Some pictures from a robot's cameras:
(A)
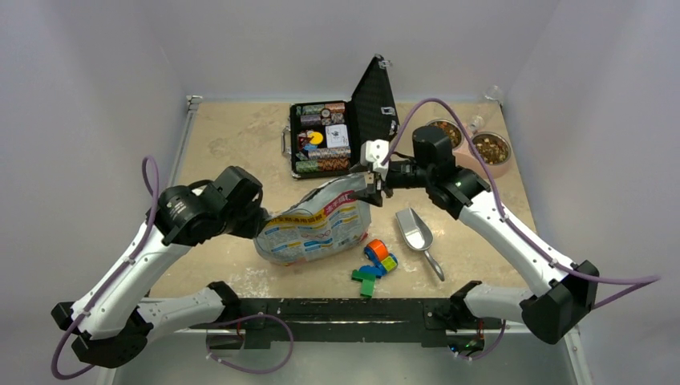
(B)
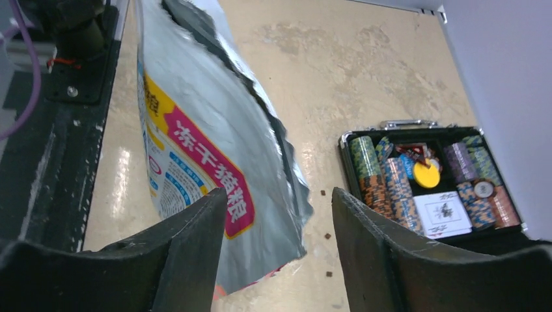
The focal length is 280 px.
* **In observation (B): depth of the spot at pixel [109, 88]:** 436 millimeters
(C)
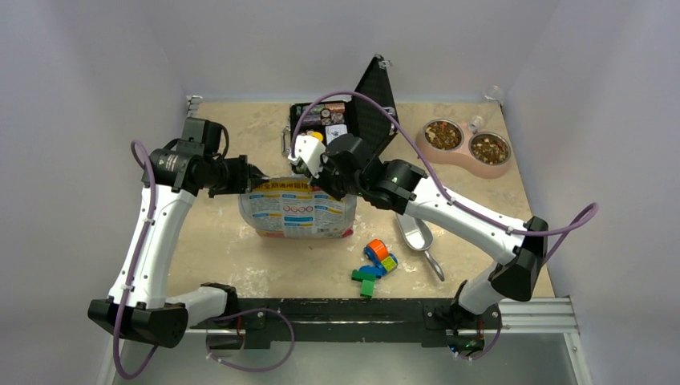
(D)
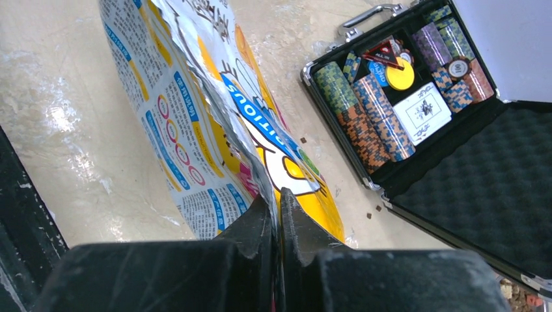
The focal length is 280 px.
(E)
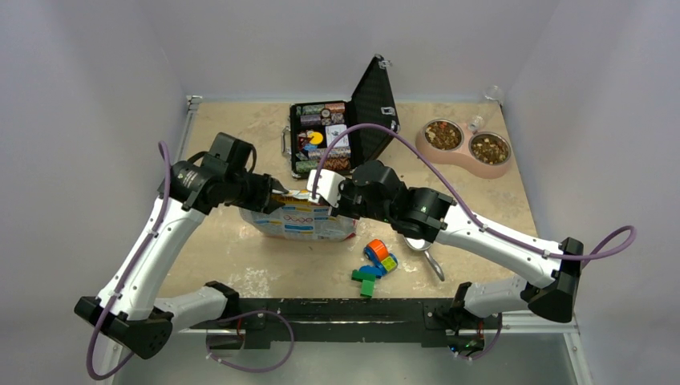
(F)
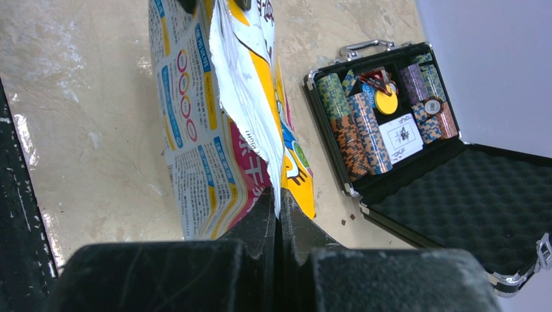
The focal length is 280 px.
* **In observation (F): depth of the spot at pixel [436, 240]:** 349 millimeters
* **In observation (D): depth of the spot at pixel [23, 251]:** 323 millimeters
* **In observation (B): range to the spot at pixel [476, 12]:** 644 millimeters
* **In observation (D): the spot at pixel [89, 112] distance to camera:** 352 millimeters
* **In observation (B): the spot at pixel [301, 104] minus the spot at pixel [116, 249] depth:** 443 millimeters
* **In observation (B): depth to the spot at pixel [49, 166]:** 375 millimeters
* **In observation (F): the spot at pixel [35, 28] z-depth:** 320 millimeters
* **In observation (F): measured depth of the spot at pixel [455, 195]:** 428 millimeters
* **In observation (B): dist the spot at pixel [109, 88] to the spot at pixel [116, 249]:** 453 millimeters
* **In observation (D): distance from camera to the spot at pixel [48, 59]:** 343 millimeters
